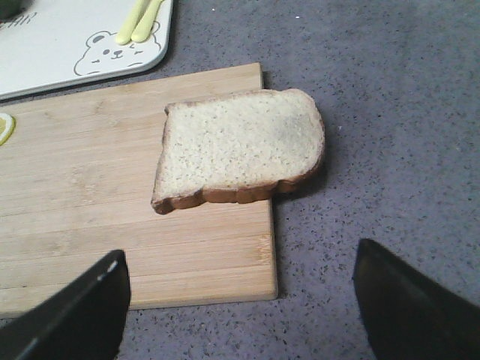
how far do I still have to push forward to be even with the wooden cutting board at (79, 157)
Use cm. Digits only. 23.7
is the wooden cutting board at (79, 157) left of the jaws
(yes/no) Yes
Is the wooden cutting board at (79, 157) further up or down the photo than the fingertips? Up
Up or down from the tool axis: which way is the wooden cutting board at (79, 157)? down
